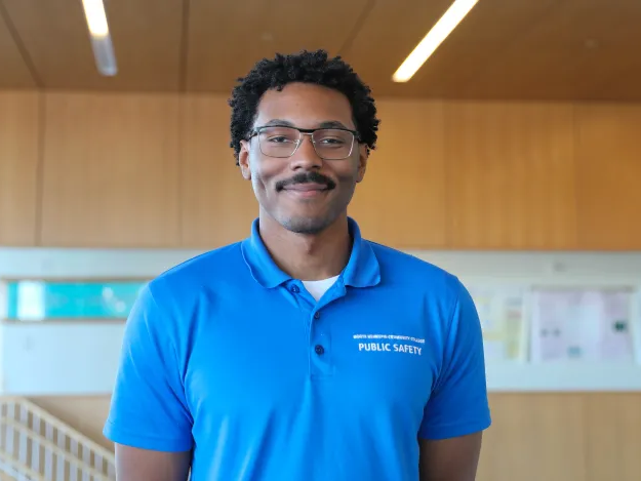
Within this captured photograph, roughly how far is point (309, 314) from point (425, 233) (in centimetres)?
388

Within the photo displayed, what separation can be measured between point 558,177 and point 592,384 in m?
1.41

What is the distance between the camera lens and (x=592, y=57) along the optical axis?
14.0ft

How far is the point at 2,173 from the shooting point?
15.8 feet

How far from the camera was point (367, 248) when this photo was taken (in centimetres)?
137

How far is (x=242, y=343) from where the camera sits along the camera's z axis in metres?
1.20

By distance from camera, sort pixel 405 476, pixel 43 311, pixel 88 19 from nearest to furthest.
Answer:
1. pixel 405 476
2. pixel 88 19
3. pixel 43 311

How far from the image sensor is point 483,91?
4.96 metres

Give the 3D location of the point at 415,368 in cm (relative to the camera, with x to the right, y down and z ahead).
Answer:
(16, 21, 123)

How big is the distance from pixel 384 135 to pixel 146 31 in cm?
189

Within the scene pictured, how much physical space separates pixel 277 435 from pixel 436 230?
4.01m

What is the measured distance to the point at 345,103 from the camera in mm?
1330

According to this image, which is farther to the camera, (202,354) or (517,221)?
(517,221)

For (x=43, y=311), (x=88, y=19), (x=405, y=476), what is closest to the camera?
(x=405, y=476)

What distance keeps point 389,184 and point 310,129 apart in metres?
3.84

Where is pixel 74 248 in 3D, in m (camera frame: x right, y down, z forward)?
(-1.59, 0.05, 4.82)

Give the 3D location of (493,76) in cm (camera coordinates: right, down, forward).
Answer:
(107, -101, 462)

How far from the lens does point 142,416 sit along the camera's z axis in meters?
1.23

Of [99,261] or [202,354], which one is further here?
[99,261]

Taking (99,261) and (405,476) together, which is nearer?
(405,476)

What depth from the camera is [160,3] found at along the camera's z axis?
137 inches

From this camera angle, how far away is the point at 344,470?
1.15 m

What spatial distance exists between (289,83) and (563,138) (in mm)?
4260
